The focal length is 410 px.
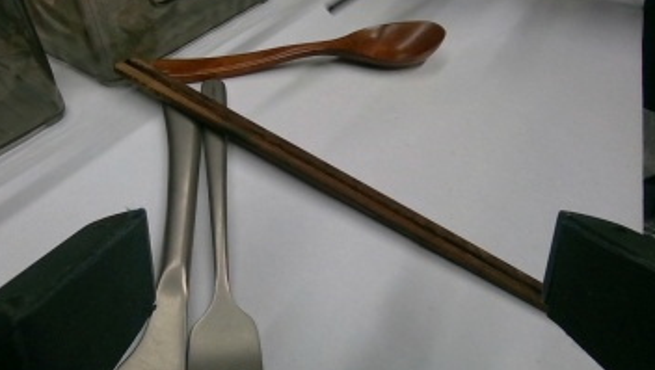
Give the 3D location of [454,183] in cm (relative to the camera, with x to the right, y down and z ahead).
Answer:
(6.2, -0.1, 20.1)

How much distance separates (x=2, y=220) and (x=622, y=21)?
46.4cm

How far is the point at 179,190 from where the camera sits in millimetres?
165

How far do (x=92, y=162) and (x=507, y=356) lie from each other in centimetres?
18.6

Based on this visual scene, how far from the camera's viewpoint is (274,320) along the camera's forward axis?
14.1 cm

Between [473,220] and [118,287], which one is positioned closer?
[118,287]

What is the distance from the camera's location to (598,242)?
0.236 feet

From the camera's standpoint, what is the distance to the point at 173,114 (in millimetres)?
195

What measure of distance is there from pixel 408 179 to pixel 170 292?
11.8cm

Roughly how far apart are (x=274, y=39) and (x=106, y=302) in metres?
0.23

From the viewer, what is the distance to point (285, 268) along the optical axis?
0.15m

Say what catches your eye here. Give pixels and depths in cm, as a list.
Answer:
- steel fork (222,337): 13.2 cm

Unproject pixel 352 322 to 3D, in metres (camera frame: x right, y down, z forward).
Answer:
(0.009, 0.050, 0.145)

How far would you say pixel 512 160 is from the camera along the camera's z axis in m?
0.22

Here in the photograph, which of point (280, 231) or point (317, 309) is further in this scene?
point (280, 231)

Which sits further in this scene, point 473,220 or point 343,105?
point 343,105

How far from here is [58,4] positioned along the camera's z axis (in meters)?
0.18

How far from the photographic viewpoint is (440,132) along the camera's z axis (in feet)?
0.74
